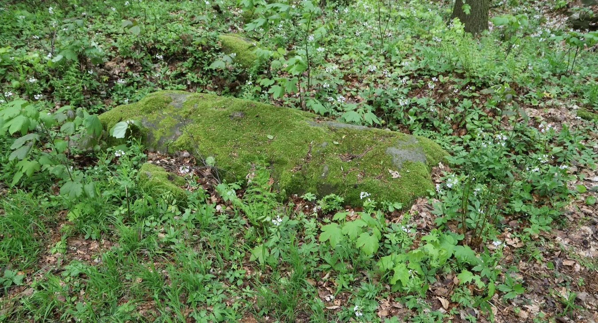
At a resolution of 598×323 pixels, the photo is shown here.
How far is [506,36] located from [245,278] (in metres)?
8.93

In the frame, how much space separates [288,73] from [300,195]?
303cm

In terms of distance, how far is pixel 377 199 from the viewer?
3.62 m

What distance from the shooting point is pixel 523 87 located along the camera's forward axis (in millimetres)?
5395

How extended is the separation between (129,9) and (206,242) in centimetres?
682

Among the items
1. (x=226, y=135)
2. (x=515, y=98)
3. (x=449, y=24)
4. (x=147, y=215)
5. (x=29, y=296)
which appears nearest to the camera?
(x=29, y=296)

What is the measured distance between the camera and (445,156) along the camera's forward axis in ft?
13.8

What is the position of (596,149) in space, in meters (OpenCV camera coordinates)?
(3.89, -0.16, 4.17)

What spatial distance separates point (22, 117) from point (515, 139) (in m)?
5.74

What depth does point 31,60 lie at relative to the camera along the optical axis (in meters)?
5.21

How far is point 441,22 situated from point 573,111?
3.88 m

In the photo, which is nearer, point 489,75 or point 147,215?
point 147,215

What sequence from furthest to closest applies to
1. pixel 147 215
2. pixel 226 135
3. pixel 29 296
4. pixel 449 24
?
pixel 449 24, pixel 226 135, pixel 147 215, pixel 29 296

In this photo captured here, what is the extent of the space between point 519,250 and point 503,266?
308 millimetres

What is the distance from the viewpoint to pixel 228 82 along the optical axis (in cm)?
599

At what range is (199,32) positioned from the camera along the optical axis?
6879mm

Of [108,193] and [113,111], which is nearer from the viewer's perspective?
[108,193]

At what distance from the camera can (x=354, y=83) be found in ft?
19.2

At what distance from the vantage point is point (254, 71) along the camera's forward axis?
6.03m

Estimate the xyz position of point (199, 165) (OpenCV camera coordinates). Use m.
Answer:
(-1.31, 0.05, 4.18)

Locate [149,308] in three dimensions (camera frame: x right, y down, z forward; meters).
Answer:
(-1.29, 1.27, 2.76)

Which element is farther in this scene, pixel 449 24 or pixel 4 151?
pixel 449 24

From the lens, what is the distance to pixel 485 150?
13.2ft
